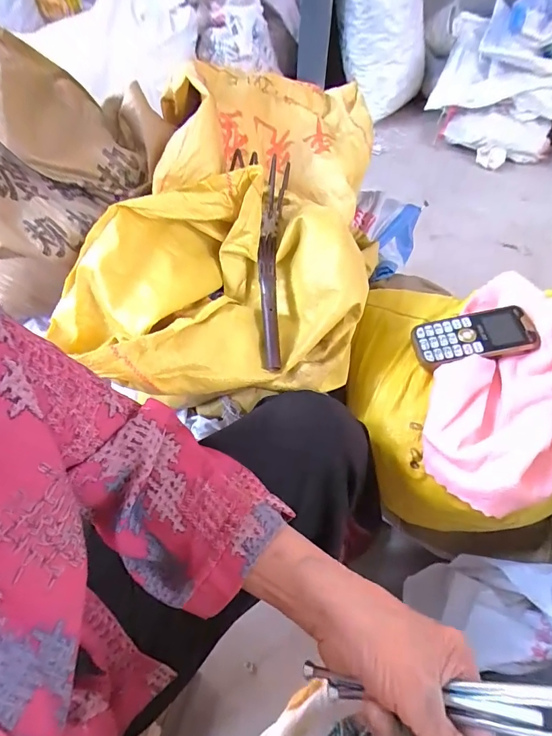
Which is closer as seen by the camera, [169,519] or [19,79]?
[169,519]

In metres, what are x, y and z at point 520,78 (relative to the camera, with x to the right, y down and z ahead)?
(1.042, -1.236, 1.684)

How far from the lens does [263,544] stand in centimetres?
27.9

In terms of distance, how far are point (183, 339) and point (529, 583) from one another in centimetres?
45.9

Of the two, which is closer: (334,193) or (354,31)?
(334,193)

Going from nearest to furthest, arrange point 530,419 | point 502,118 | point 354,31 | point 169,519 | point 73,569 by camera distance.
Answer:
point 73,569, point 169,519, point 530,419, point 354,31, point 502,118

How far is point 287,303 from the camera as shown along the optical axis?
1.593ft

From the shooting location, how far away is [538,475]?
377 mm

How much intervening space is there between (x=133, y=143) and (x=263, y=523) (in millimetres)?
561

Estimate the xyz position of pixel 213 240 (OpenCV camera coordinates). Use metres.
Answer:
(-0.076, -0.155, 0.481)

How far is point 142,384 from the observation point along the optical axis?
1.272 feet

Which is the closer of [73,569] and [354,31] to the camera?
[73,569]

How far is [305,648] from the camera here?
654 mm

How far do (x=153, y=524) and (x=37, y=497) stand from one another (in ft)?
0.316

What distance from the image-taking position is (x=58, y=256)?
1.535 feet

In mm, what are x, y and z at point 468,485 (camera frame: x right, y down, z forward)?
(188, 114, 384)

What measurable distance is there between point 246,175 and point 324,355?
220 mm

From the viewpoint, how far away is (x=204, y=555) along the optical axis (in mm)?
291

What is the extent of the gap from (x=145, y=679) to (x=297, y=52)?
4.915ft

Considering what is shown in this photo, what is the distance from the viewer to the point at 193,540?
0.973 feet

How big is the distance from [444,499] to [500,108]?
6.603ft

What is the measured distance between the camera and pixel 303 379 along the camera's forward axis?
17.12 inches

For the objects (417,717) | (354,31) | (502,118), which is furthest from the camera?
(502,118)
